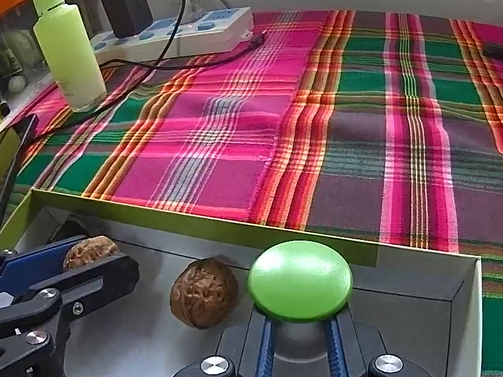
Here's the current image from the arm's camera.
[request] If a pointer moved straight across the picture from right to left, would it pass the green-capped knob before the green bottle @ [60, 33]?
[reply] yes
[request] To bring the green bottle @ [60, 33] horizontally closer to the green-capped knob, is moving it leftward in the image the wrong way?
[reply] yes
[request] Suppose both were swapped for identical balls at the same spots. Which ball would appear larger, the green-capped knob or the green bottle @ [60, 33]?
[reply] the green-capped knob
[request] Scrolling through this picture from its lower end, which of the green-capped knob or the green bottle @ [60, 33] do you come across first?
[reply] the green-capped knob
